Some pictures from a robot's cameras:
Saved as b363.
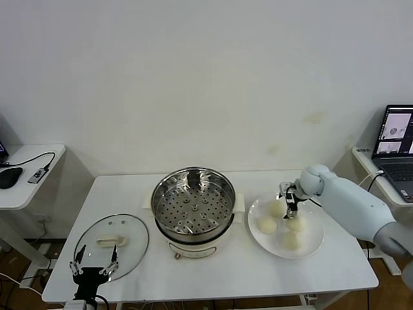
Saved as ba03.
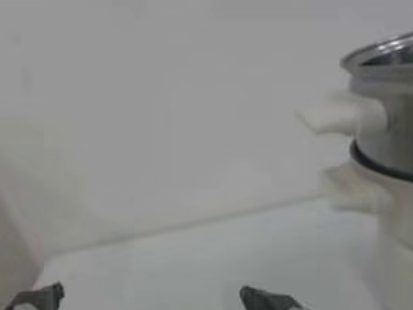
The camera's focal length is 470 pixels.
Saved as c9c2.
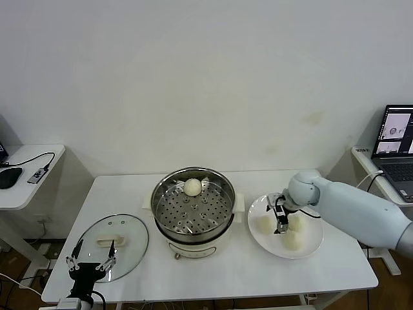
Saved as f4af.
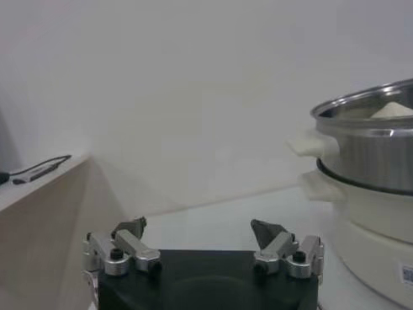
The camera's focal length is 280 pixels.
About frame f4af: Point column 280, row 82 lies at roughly 65.4cm from the camera.
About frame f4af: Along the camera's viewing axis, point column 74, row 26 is 64.4cm out.
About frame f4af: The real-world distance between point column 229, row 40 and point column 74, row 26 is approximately 37.2cm.
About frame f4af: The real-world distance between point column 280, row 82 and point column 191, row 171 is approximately 30.3cm.
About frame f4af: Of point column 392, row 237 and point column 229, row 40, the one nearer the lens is point column 392, row 237.
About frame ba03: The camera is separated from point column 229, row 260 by 58.8cm.
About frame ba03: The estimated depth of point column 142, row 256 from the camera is 64.9cm.
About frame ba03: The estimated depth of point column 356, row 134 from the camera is 34.2cm.
